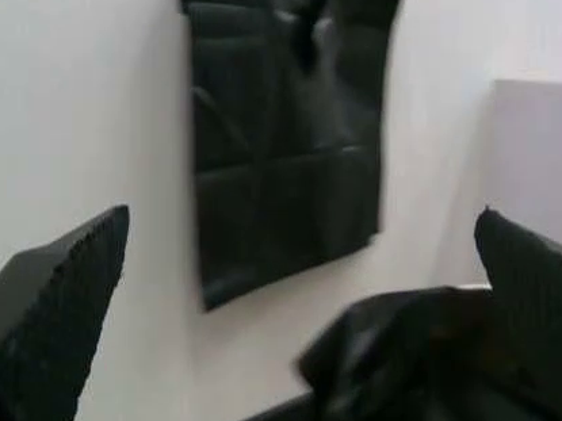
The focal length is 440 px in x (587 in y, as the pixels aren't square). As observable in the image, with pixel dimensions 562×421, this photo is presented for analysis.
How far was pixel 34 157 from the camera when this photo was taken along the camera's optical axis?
0.403 metres

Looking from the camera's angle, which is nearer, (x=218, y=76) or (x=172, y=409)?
(x=218, y=76)

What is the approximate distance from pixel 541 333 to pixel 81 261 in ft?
0.339

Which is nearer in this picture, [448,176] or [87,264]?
[87,264]

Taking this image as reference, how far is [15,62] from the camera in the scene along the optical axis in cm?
38.3

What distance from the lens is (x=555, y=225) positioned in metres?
0.702

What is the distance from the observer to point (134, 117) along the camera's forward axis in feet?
1.476

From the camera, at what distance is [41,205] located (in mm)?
412

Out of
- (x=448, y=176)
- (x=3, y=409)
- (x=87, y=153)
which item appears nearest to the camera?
(x=3, y=409)

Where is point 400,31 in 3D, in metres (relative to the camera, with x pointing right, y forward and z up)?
(0.173, 0.643, 0.193)

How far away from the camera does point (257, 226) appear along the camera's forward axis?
1.657 ft

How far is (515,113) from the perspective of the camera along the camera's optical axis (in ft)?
2.453

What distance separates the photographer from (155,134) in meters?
0.466

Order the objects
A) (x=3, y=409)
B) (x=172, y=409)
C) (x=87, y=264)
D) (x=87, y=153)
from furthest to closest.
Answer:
(x=172, y=409), (x=87, y=153), (x=87, y=264), (x=3, y=409)

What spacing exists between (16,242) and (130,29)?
0.625 feet

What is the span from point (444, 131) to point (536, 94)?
146 millimetres

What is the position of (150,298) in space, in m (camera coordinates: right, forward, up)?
(-0.148, 0.492, -0.076)

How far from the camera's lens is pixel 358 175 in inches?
24.12

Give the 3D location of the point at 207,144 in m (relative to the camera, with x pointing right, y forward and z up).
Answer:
(-0.074, 0.447, 0.050)

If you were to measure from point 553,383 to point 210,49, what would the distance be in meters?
0.394

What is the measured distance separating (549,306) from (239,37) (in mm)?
402

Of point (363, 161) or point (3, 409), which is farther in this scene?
point (363, 161)

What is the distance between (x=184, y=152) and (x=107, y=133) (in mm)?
85
